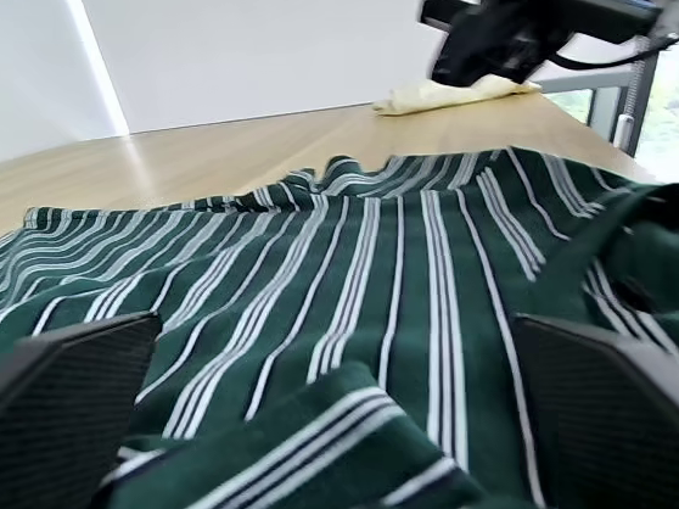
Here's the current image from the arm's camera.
Along the camera's viewing axis, the bare white wall at (278, 38) is 78 centimeters out.
The camera's distance to pixel (229, 4) comes out to 77 centimeters.
The actual distance between pixel (408, 100) and pixel (229, 4) is close to 47 centimeters.
